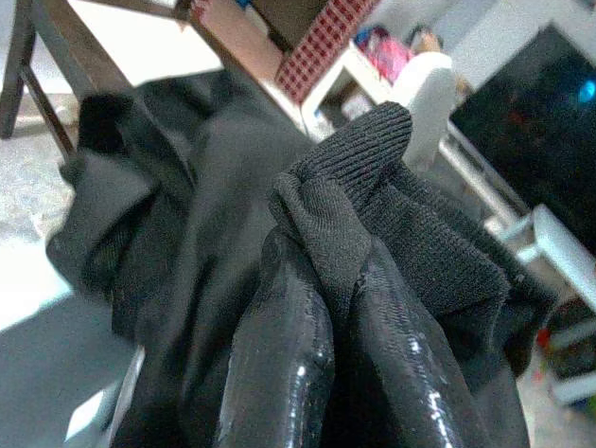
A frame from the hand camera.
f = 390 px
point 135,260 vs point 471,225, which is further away Point 135,260
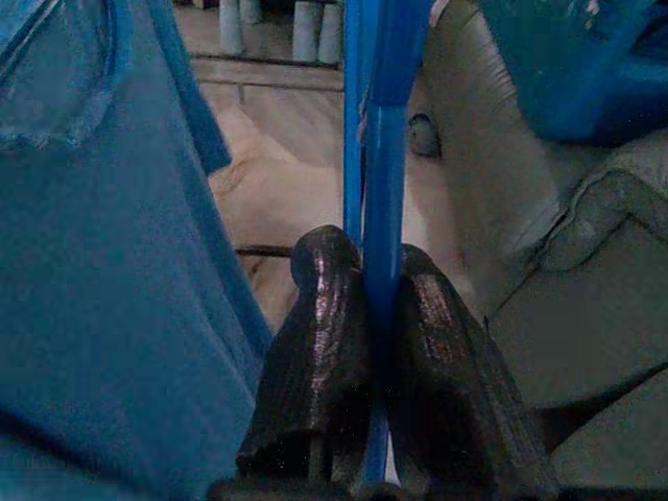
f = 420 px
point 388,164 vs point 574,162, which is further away Point 574,162
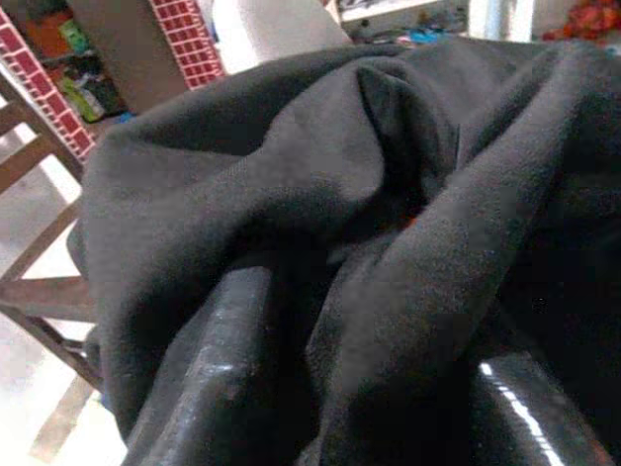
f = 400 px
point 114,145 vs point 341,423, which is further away Point 114,145
